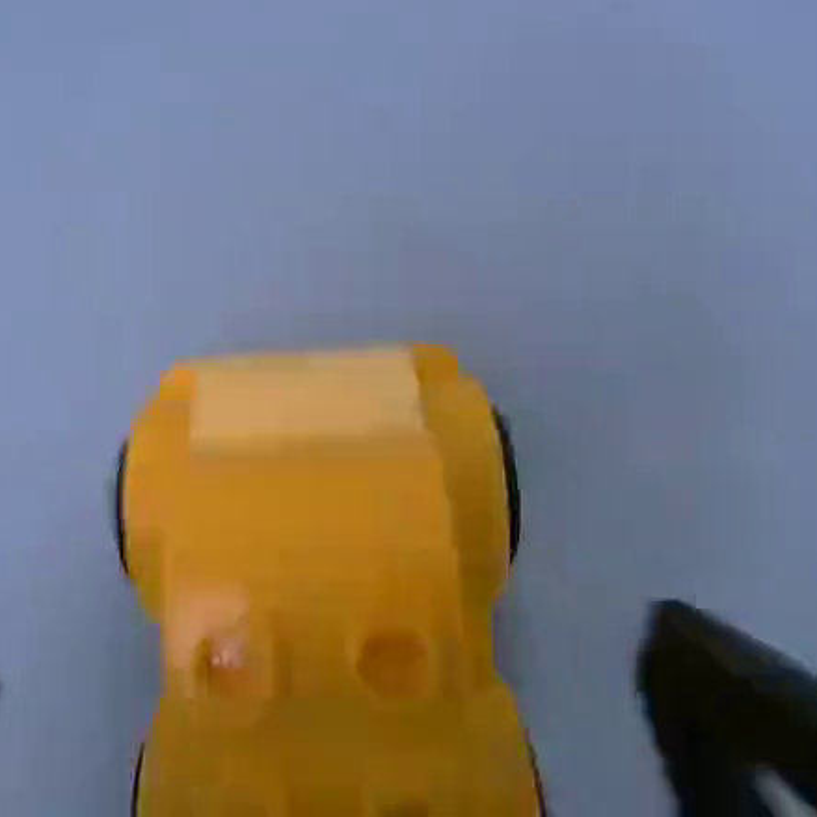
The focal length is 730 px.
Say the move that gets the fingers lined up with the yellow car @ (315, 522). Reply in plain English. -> You'd go 0.0 centimeters left and 2.3 centimeters up.
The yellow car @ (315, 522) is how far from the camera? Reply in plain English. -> Around 8.2 centimeters.
